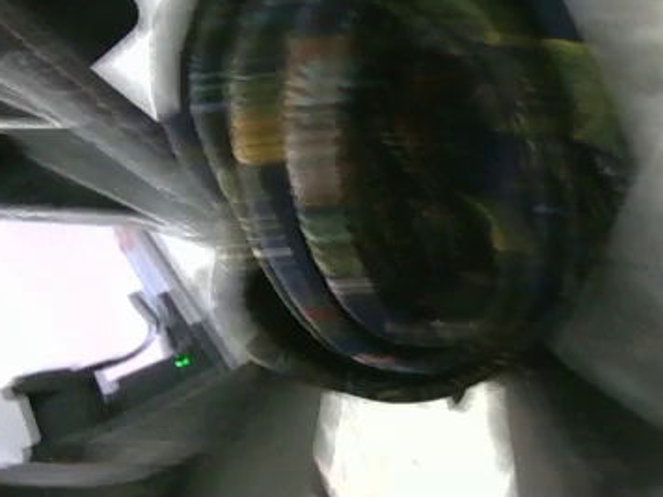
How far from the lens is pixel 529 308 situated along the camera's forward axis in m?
0.097

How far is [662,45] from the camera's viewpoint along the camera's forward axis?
0.088m

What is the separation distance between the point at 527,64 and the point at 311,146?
0.030 metres

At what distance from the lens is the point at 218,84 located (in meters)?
0.098

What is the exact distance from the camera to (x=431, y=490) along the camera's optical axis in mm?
231

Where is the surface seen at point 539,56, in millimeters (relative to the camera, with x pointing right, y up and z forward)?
(27, 25, 93)

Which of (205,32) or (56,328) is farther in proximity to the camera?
(56,328)

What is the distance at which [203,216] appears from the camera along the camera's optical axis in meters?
0.113

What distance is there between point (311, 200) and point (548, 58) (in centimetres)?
3.7

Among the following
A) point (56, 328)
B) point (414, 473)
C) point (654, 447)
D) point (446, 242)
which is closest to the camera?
point (654, 447)

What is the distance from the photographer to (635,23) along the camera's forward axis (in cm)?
9.1

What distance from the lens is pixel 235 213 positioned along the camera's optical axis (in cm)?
10.4

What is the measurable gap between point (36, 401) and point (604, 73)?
0.499m

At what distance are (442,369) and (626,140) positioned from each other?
4.2 cm

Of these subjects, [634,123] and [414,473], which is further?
[414,473]

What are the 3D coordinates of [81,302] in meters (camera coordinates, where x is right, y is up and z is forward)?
(-0.268, -0.058, 0.841)

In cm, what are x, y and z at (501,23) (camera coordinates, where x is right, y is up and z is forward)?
(2.2, 2.9, 9.1)

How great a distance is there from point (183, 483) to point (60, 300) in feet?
2.647

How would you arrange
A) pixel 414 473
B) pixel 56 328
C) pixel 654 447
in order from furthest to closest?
pixel 56 328
pixel 414 473
pixel 654 447

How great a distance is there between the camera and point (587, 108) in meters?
0.096

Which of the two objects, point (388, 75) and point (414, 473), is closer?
point (388, 75)

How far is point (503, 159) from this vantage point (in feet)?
0.307

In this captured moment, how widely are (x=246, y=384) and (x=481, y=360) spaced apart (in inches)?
1.27
